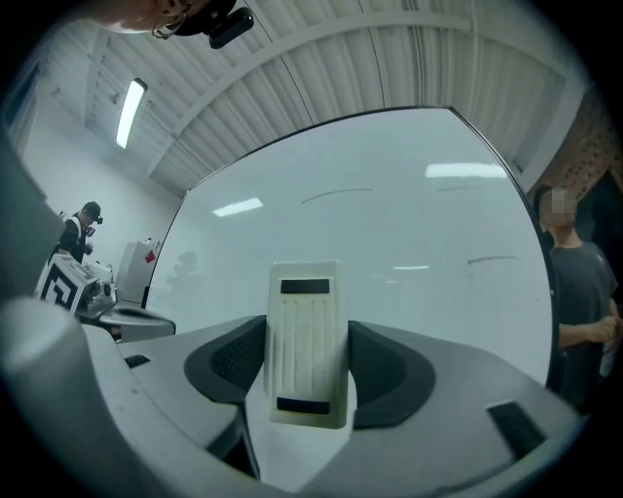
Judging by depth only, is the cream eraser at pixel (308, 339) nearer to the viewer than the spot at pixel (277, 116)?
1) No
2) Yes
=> 2)
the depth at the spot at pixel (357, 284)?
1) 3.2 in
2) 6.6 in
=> 2)
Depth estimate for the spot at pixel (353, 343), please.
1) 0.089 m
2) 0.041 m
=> 1)
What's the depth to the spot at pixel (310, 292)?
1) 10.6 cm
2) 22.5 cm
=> 1)
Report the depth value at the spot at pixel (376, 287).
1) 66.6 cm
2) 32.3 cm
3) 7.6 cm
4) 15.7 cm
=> 4)
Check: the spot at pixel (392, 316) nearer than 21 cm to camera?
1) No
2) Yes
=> 2)
